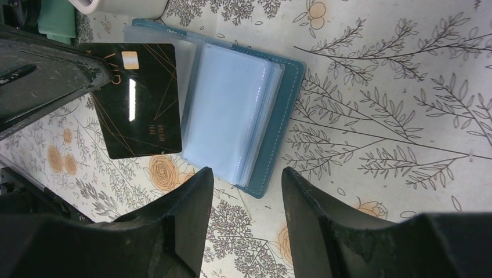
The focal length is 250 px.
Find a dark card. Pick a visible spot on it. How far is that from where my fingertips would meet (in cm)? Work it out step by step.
Where the fingertips would meet: at (247, 172), depth ≈ 14.9 cm
Dark card: at (136, 101), depth ≈ 16.7 cm
Ahead = object depth - fingertip depth = 16.7 - 14.9 = 1.8 cm
Right of the fingertips ≈ -7.4 cm
Down from the fingertips ≈ -4.5 cm
Straight-line distance = √(ahead² + right² + down²) = √(1.8² + (-7.4)² + (-4.5)²) = 8.8 cm
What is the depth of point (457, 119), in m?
0.132
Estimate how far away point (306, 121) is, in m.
0.171
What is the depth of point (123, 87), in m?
0.161
